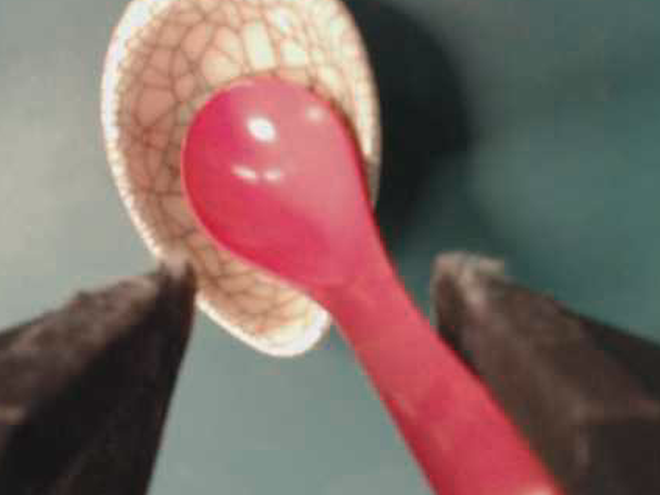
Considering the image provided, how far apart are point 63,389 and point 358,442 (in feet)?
0.482

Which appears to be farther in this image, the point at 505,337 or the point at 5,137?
the point at 5,137

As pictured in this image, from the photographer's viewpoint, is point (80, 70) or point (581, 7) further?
point (80, 70)

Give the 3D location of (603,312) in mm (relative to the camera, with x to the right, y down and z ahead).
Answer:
(61, 14, 227)

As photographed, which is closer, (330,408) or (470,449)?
(470,449)

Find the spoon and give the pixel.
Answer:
[346, 273]

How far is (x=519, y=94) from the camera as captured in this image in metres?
0.232

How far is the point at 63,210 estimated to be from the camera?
263 millimetres

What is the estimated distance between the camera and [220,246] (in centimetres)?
23.6

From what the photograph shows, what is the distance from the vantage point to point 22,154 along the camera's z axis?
0.267 meters

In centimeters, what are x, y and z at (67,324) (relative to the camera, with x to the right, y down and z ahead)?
(-3.1, 0.9, 11.9)

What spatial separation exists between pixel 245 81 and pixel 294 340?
0.061m

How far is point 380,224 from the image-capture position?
0.241 meters

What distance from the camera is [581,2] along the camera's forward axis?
229 mm

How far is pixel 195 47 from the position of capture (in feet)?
0.760

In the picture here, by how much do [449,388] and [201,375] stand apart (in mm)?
148

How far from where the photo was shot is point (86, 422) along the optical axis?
0.110m
